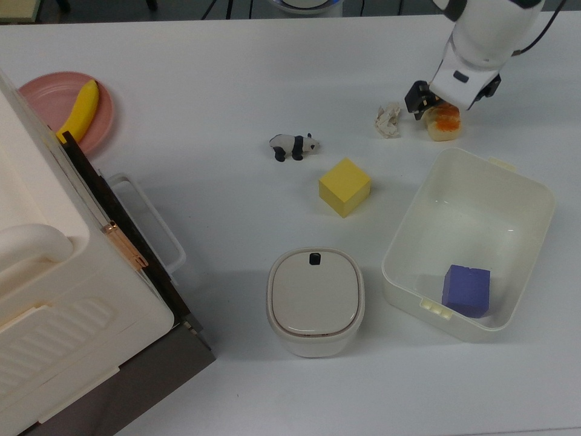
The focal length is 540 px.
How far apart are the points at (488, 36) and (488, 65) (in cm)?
6.6
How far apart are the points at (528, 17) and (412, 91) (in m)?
0.26
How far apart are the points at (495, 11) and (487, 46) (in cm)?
6.1
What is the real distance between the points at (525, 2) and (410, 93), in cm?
28.1
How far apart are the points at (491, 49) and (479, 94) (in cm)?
21.7
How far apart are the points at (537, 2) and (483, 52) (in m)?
0.10
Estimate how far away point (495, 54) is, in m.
0.71
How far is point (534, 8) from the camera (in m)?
0.64
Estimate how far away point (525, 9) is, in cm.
63.1
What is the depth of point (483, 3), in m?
0.65
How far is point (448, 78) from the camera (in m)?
0.75
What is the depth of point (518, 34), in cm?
67.3
